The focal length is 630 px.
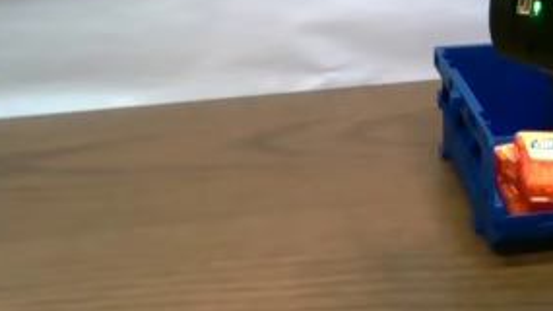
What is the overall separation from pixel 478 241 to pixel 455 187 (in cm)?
6.6

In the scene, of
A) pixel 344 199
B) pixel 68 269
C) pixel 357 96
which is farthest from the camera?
pixel 357 96

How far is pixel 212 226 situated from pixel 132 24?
24.8 centimetres

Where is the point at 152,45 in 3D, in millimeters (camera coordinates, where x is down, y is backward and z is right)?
(-102, -612, -113)

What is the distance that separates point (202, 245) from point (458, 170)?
0.186 m

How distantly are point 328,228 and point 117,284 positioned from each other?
138mm

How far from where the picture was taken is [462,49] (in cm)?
46.2

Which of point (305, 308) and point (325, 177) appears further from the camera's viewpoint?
point (325, 177)

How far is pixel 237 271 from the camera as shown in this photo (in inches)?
15.73

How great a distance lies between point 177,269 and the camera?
1.345 ft

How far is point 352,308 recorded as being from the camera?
0.356 m

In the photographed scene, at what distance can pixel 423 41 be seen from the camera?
0.593 m

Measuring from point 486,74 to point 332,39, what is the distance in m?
0.172

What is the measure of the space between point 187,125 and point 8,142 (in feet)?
0.516

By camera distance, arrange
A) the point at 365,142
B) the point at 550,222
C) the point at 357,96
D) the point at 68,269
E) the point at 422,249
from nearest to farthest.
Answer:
the point at 550,222
the point at 422,249
the point at 68,269
the point at 365,142
the point at 357,96

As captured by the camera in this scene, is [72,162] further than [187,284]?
Yes

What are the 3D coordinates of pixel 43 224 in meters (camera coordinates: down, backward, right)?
(0.049, -0.474, -0.162)

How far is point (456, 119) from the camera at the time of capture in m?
0.421

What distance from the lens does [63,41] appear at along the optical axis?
616 millimetres

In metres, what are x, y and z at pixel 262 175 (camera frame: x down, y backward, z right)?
(0.016, -0.498, -0.009)

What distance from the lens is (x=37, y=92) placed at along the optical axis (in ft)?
2.113

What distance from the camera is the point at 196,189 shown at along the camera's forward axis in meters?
0.492

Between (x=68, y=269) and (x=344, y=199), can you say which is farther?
(x=344, y=199)
